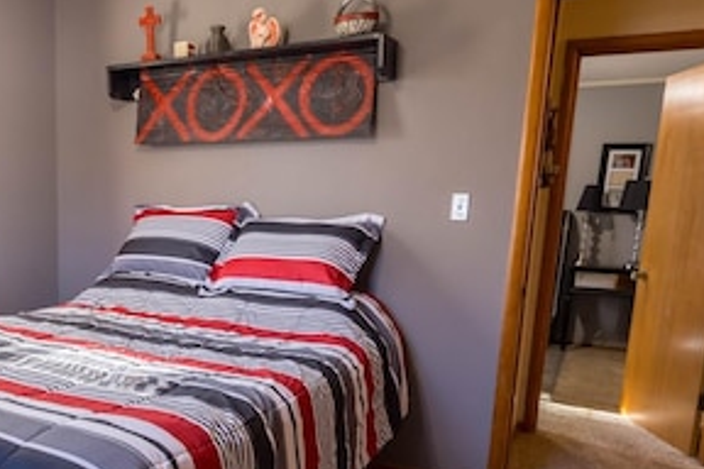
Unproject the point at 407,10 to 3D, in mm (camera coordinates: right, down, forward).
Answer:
(181, -891, 2986)

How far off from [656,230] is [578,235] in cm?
233

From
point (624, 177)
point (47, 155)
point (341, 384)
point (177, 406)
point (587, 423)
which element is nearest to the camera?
point (177, 406)

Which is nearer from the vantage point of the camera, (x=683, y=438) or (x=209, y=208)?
(x=209, y=208)

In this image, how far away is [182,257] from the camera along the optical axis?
2.87m

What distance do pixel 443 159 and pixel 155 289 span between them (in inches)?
51.8

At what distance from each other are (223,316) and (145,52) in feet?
5.15

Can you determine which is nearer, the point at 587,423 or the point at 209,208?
the point at 209,208

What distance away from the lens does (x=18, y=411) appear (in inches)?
50.9

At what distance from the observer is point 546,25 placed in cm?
283

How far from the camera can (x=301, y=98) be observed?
307cm

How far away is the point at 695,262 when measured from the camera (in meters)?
3.83

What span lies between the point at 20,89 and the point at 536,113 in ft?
8.01

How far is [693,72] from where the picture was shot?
4.18 meters

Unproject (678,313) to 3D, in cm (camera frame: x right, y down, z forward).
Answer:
(162, 45, 391)

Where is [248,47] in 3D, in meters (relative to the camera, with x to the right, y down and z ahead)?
(-0.50, -0.83, 3.13)

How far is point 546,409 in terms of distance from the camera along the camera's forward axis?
4377mm

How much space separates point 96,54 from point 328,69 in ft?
4.34

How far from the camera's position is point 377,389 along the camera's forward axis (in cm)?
241

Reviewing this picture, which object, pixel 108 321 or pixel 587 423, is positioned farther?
pixel 587 423

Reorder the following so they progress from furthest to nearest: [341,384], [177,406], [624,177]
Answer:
[624,177] > [341,384] > [177,406]

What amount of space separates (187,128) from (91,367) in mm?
1777

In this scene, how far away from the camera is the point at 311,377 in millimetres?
1862
